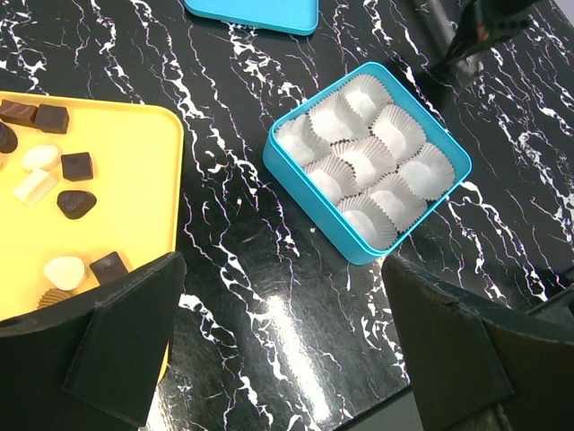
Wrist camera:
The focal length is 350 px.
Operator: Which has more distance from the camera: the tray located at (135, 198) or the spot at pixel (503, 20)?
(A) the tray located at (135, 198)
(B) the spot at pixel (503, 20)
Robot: (B) the spot at pixel (503, 20)
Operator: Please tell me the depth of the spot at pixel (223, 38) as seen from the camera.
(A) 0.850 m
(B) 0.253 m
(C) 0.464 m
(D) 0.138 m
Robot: (C) 0.464 m
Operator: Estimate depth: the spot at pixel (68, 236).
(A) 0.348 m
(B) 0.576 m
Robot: (A) 0.348 m
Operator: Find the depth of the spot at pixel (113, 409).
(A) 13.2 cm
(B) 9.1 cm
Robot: (B) 9.1 cm
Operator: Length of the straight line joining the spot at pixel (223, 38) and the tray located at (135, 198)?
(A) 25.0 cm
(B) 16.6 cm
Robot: (A) 25.0 cm
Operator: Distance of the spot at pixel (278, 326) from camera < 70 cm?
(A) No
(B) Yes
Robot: (B) Yes
